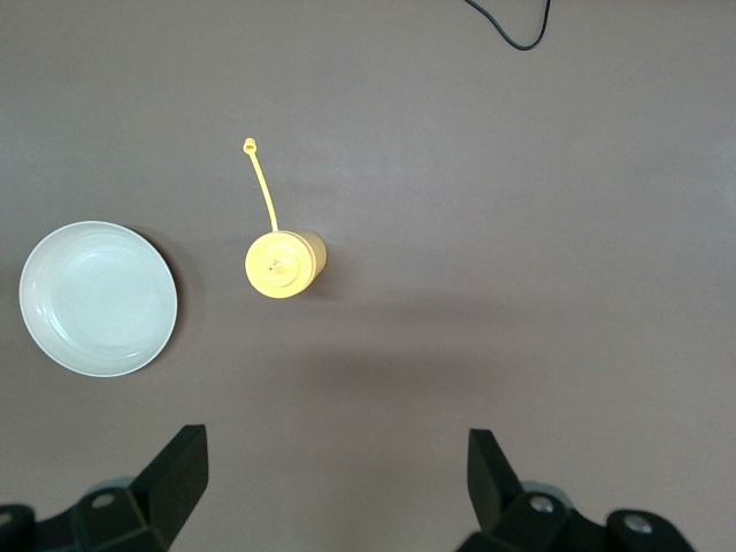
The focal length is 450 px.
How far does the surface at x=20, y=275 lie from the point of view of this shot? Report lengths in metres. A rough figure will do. about 0.57 m
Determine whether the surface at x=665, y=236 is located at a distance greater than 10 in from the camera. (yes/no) yes
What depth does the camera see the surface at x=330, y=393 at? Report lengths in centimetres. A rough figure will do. about 59 cm
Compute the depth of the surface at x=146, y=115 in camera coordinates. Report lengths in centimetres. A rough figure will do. about 55 cm
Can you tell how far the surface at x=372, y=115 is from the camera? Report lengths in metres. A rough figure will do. about 0.55 m
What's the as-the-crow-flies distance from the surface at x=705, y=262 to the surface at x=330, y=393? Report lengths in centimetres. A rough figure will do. about 52 cm
